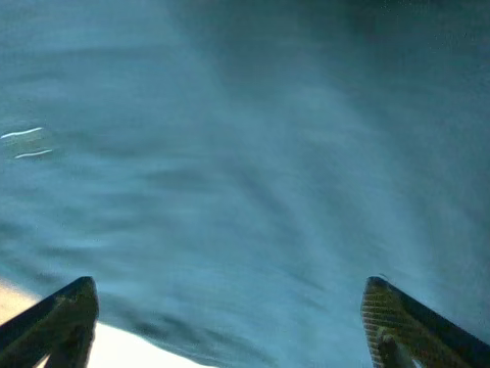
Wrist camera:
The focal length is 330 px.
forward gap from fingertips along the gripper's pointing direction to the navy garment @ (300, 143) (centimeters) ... 13.0
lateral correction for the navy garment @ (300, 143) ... right
